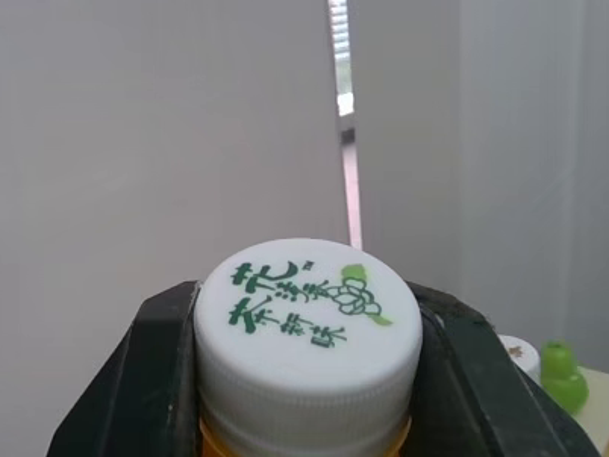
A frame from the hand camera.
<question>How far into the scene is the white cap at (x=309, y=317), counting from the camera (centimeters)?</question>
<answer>7.9 centimeters.</answer>
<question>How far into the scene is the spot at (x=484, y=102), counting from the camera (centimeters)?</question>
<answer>94.3 centimeters.</answer>
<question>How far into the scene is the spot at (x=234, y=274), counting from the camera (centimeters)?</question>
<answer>8.7 centimeters.</answer>
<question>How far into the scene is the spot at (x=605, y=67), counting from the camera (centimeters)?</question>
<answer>88.0 centimeters.</answer>
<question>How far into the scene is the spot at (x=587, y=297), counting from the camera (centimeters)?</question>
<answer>97.5 centimeters.</answer>
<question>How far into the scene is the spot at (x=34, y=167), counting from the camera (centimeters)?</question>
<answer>63.9 centimeters.</answer>
